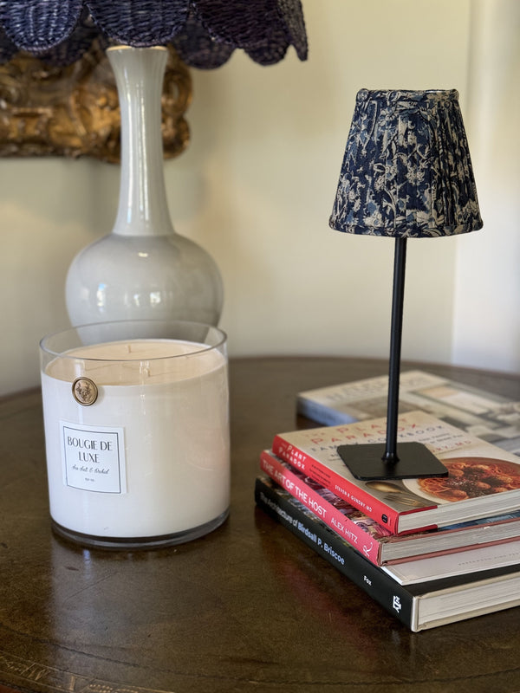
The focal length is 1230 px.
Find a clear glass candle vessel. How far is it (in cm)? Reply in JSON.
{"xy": [137, 431], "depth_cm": 111.2}
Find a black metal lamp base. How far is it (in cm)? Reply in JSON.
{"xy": [385, 469], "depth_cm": 112.7}
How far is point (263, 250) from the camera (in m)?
1.82
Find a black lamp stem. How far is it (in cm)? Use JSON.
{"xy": [395, 347], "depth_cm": 113.9}
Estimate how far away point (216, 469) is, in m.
1.17
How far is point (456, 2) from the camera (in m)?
1.68
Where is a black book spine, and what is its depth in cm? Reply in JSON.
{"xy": [336, 551], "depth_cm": 109.9}
